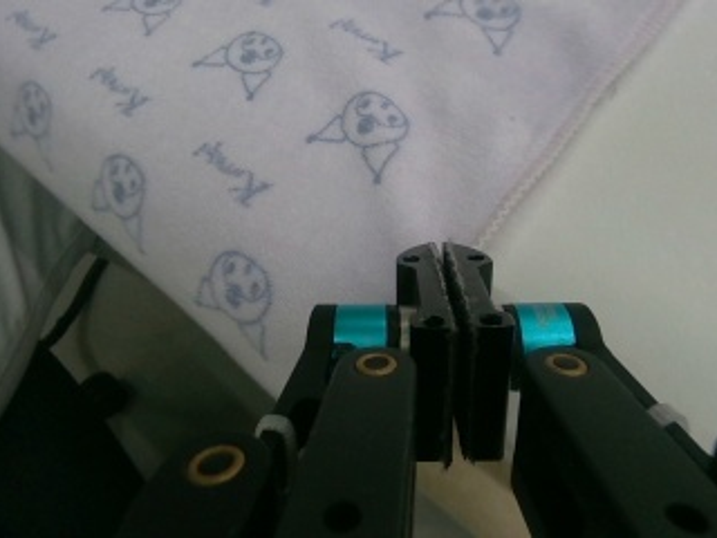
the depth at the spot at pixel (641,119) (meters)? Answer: roughly 0.132 m
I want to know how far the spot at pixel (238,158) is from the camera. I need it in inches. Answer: roughly 5.9 in
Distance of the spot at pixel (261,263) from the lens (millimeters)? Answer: roughly 133 mm
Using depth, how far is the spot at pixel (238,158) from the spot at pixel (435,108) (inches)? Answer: roughly 2.4 in
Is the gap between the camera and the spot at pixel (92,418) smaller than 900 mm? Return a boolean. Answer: true
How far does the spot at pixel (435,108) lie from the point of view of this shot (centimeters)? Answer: roughly 13.8 cm
